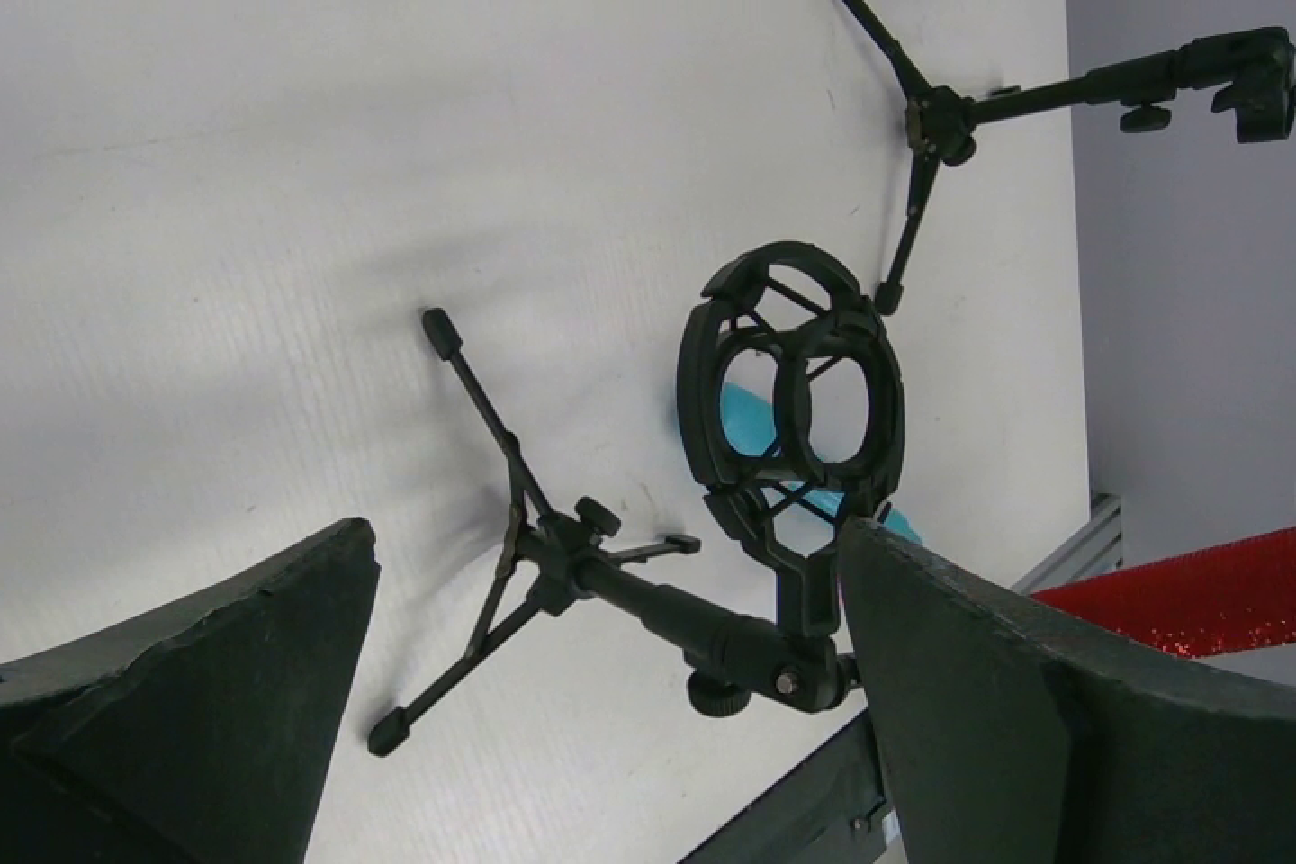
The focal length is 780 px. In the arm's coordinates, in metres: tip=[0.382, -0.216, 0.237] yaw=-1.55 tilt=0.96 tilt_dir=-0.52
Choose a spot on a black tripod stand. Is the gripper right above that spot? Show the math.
Black tripod stand: pixel (1246, 58)
Spot straight below the gripper: (310, 440)
Error right in the image ≈ 0.375 m
Error up in the image ≈ 0.176 m
Image right, in the arm's axes = (cos(yaw), sin(yaw)) = (cos(-1.55), sin(-1.55)) = (0.021, -1.000)
Image up, in the arm's axes = (-sin(yaw), cos(yaw)) = (1.000, 0.021)
Move = error right × image right + error up × image up = 0.375 × (0.021, -1.000) + 0.176 × (1.000, 0.021) = (0.184, -0.371) m
New position = tip + move = (0.382, -0.216) + (0.184, -0.371) = (0.566, -0.587) m
Length of the move = √(0.184² + (-0.371)²) = 0.414 m
Lined up (within 0.02 m)? 0.414 ≥ 0.02, so no
